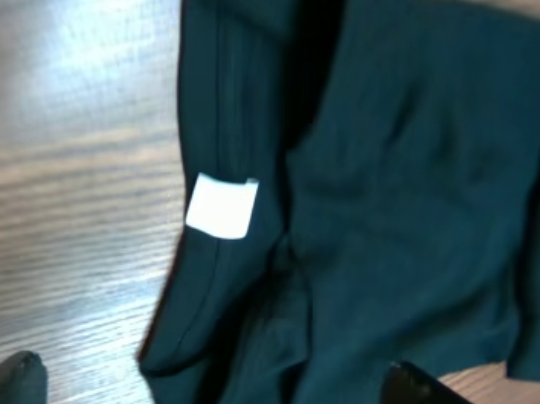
[request] Looking at this frame, how far are the fingertips from the black garment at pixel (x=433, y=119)? In centimetres, please. Roughly is fine.
[reply] 22
[request] Tell me how much farther the gripper must advance to line up with the white label. In centimetres, please. Roughly is fine.
[reply] 14
